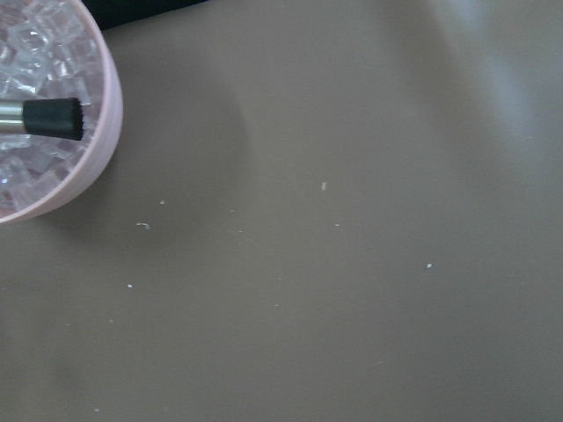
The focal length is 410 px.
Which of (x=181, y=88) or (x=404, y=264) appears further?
(x=181, y=88)

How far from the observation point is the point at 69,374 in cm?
32.4

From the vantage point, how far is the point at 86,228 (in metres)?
0.340

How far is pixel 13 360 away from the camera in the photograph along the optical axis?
32.6cm

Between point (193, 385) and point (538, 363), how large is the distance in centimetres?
27.1

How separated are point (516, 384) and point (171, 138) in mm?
342

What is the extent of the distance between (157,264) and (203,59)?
0.180 meters

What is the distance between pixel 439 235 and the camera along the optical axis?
333 mm

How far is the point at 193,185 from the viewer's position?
13.49 inches

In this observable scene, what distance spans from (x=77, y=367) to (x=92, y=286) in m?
0.064

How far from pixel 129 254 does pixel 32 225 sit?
8.6 centimetres

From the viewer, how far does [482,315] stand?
1.065ft

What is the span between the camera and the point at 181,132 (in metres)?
0.349

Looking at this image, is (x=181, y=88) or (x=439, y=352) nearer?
(x=439, y=352)

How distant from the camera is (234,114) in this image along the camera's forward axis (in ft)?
1.145

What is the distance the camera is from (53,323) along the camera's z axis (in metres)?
0.329

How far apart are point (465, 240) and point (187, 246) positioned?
226mm

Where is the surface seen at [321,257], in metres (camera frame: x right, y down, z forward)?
(0.032, 0.036, 0.332)

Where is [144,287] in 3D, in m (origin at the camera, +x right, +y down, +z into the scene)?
(-0.111, 0.060, 0.332)

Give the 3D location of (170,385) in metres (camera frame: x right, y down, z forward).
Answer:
(-0.087, 0.135, 0.320)

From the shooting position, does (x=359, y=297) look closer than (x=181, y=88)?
Yes
